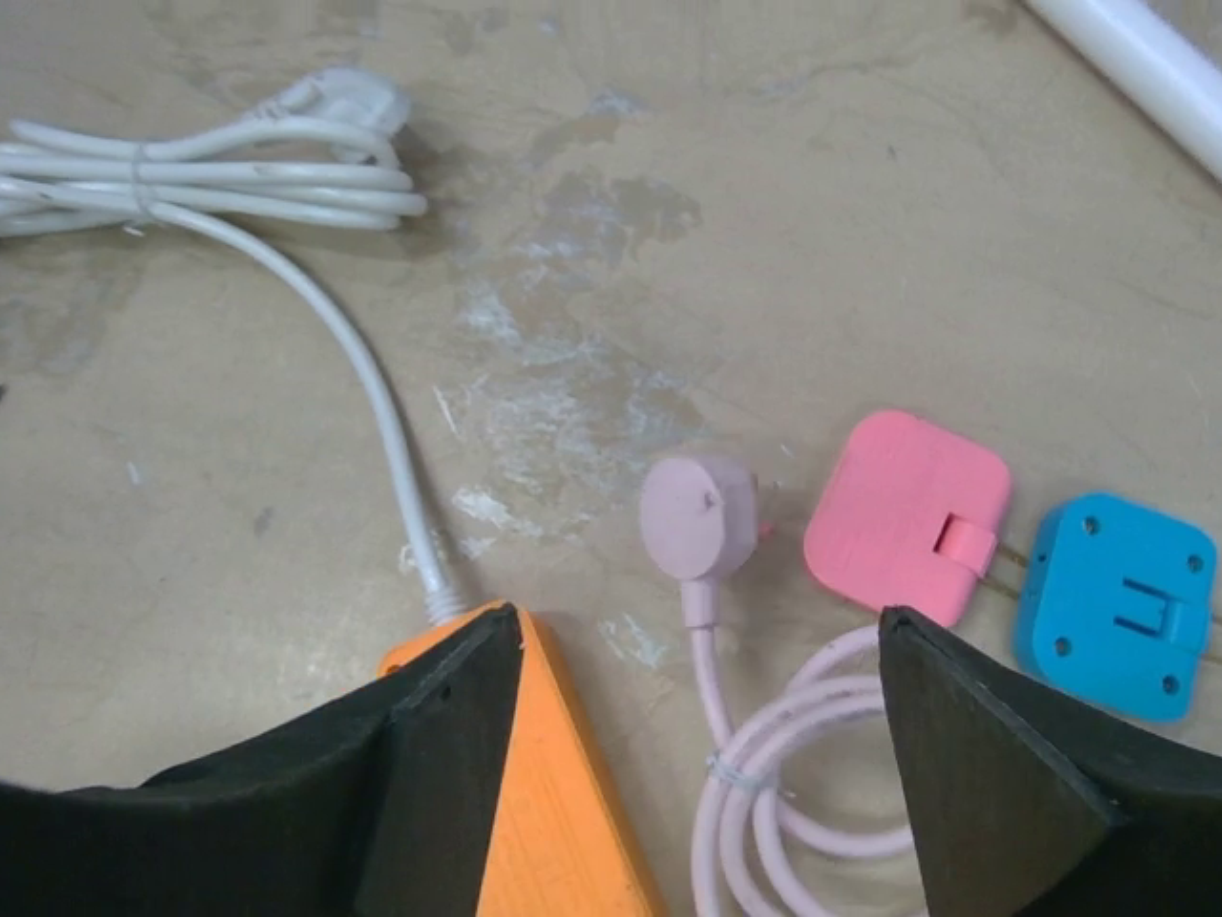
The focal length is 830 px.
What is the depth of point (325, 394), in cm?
30.2
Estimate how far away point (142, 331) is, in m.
0.31
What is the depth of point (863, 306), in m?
0.31
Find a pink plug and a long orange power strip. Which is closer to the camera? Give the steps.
Pink plug: pixel (699, 495), depth ≈ 25.5 cm
Long orange power strip: pixel (564, 870), depth ≈ 22.9 cm
Depths: 22.9 < 25.5
Answer: long orange power strip
